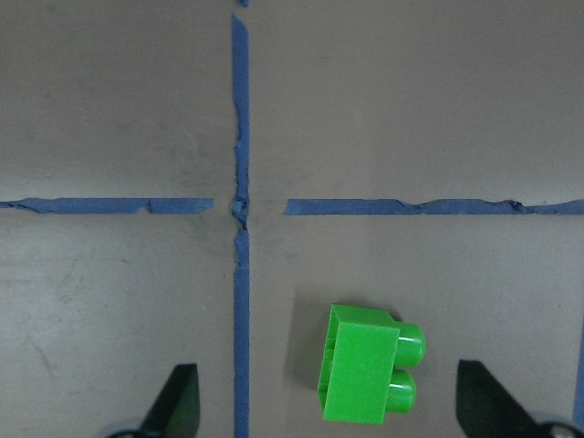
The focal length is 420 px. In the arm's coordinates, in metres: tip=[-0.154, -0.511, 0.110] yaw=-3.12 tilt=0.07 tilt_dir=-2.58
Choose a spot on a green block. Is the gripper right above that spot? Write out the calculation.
Green block: at (361, 385)
Where the gripper would land: (302, 293)
Gap right in the image ≈ 0.032 m
Gap up in the image ≈ -0.050 m
Image right, in the arm's axes = (cos(yaw), sin(yaw)) = (cos(-3.12), sin(-3.12)) = (-1.000, -0.022)
Image up, in the arm's axes = (-sin(yaw), cos(yaw)) = (0.022, -1.000)
Move = gap right × image right + gap up × image up = 0.032 × (-1.000, -0.022) + (-0.050) × (0.022, -1.000) = (-0.033, 0.049) m
Target = tip + move = (-0.154, -0.511) + (-0.033, 0.049) = (-0.187, -0.462) m
Distance to move = √((-0.033)² + 0.049²) = 0.059 m
Lined up (within 0.02 m)? 0.059 ≥ 0.02, so no
